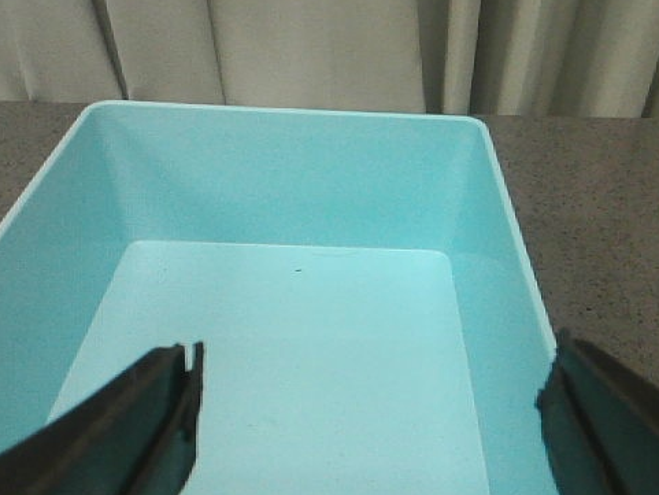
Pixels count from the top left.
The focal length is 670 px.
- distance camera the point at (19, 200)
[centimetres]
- ~32.5 cm.
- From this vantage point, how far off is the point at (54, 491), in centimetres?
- ~7.2 cm.
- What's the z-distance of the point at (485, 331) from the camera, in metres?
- ~0.349 m.
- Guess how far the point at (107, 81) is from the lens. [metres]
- ~0.612 m.
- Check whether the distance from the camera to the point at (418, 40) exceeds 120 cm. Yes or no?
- No.
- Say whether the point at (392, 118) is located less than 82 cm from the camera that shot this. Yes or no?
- Yes.
